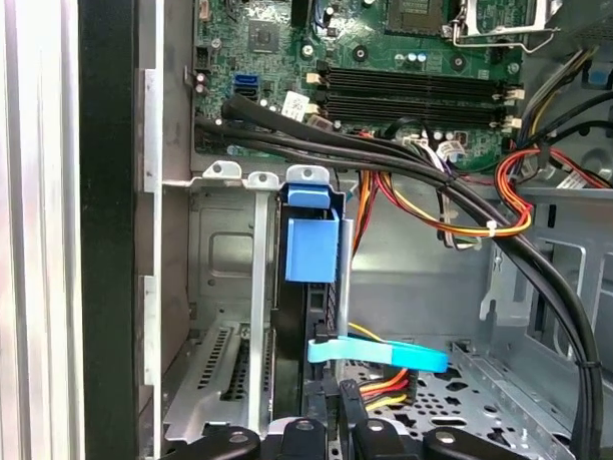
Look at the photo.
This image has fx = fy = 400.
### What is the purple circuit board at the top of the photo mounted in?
The board is green; it's in a metal computer case.

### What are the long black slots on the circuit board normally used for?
They are normally used to hold memory modules for the computer.

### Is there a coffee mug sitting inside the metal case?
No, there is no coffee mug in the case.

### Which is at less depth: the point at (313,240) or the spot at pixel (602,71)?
point at (313,240)

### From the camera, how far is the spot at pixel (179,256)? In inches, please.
11.2

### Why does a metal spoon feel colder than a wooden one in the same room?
Metal conducts heat away from your hand faster than wood does.

